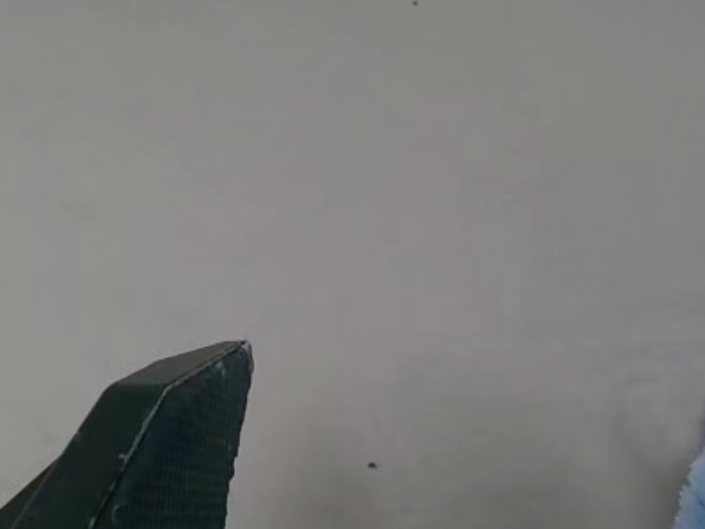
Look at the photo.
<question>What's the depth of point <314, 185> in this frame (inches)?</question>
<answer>9.2 inches</answer>
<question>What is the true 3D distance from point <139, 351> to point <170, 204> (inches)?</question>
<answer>2.4 inches</answer>
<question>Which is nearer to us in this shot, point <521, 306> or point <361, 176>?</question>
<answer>point <521, 306></answer>
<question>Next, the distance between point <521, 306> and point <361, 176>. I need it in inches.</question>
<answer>3.0 inches</answer>
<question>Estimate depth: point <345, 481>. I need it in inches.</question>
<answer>5.8 inches</answer>
